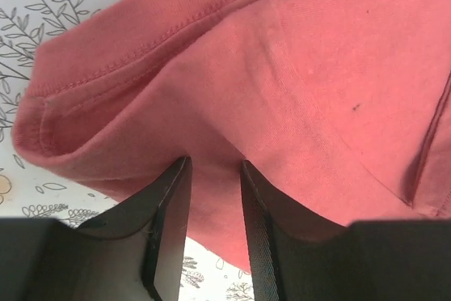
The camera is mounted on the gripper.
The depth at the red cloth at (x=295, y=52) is 13.2 cm.
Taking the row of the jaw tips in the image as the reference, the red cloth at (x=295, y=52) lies above it.
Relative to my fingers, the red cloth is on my right.
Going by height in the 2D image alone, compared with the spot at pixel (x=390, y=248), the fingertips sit higher.
